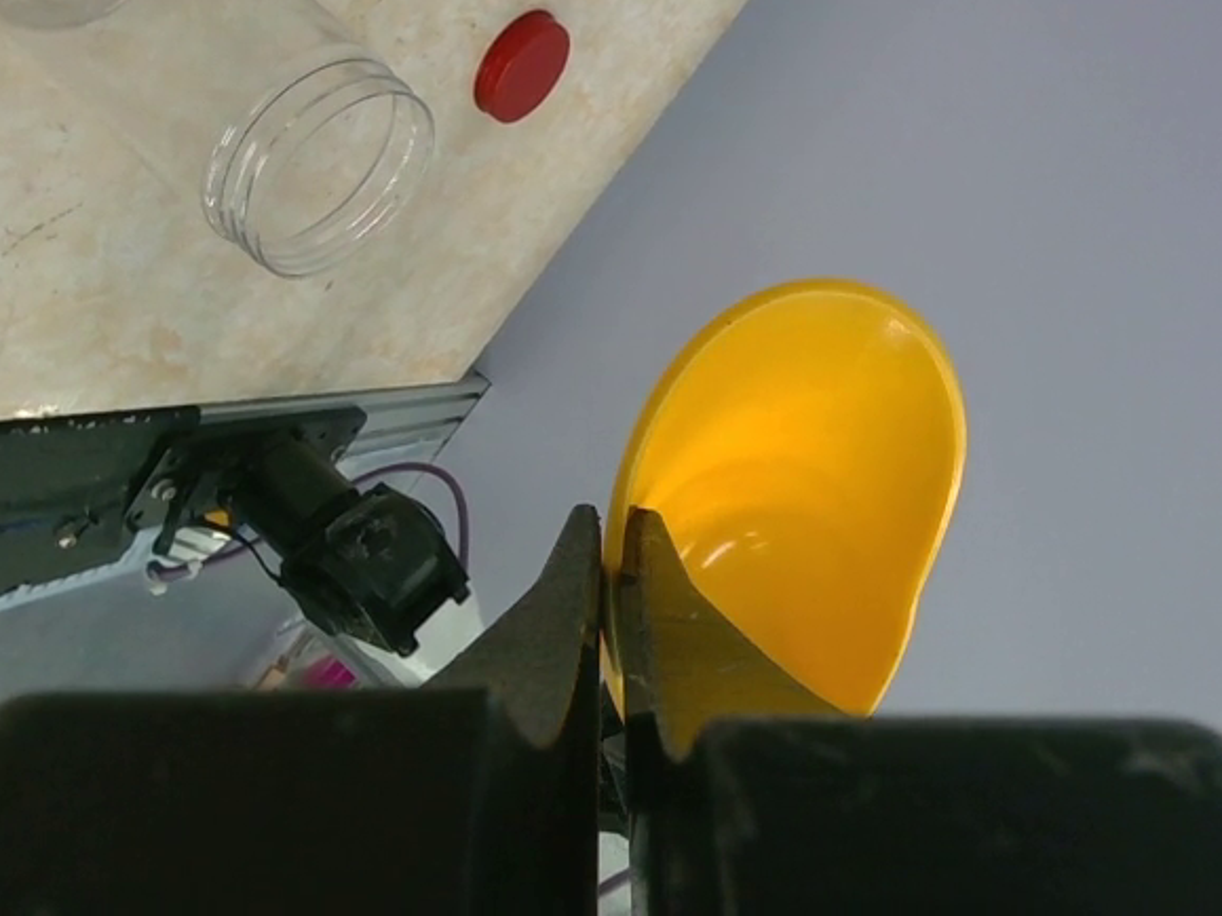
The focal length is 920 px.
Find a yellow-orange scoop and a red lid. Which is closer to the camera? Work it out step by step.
Yellow-orange scoop: at (792, 461), depth ≈ 15.8 cm
Red lid: at (526, 60), depth ≈ 49.1 cm
Compare the depths: 15.8 < 49.1
Answer: yellow-orange scoop
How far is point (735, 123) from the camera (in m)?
0.791
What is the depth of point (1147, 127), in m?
0.708
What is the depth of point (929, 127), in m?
0.750
